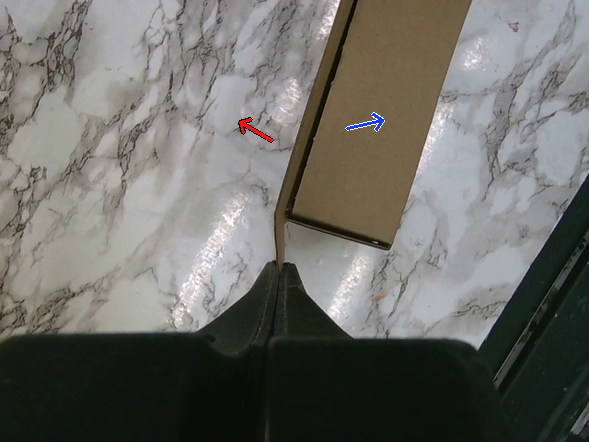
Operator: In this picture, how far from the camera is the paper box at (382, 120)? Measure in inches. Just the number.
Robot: 6.5
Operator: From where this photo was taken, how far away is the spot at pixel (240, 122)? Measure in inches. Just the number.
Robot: 10.2
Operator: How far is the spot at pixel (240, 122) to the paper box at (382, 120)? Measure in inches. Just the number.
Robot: 4.9
